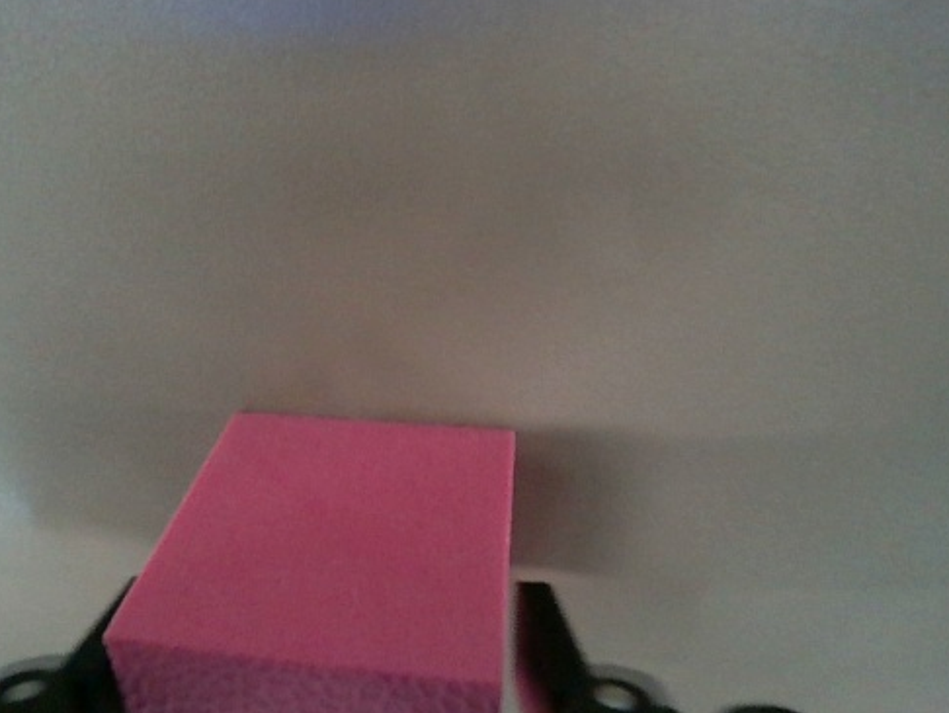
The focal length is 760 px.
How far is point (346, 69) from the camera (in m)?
0.111
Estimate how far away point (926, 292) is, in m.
0.117
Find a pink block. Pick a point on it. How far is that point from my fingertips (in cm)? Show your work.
Where the fingertips would meet: at (341, 632), depth ≈ 16.4 cm
Pink block: at (307, 635), depth ≈ 10.6 cm
Ahead = object depth − fingertip depth = 10.6 − 16.4 = -5.8 cm
Right of the fingertips ≈ -0.1 cm
Down from the fingertips ≈ -2.2 cm
Total distance = √(ahead² + right² + down²) = √((-5.8)² + (-0.1)² + (-2.2)²) = 6.2 cm
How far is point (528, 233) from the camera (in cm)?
12.2
